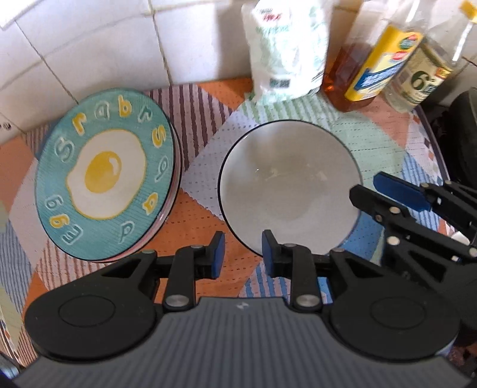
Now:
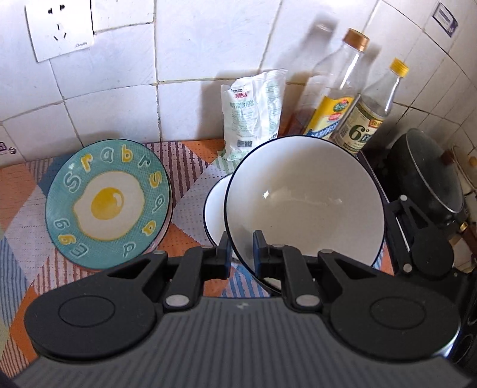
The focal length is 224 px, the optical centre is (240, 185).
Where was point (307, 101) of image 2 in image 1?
[361, 34]
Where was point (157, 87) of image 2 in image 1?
[154, 18]
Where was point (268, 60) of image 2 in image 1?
out of view
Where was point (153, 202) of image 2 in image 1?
[156, 167]
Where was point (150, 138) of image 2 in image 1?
[156, 83]
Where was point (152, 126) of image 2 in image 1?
[156, 69]
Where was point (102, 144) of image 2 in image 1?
[94, 99]
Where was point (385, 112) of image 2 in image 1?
[453, 61]
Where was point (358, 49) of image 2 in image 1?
out of view
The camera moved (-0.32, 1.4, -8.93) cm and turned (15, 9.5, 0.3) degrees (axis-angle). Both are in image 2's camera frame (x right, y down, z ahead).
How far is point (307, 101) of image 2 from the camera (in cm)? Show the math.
Match in image 1: (361, 34)
Lens distortion: too large to triangulate
Depth: about 32.9 cm
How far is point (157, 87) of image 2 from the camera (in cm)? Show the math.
Match in image 1: (154, 18)
Lens distortion: too large to triangulate
Depth: about 28.5 cm
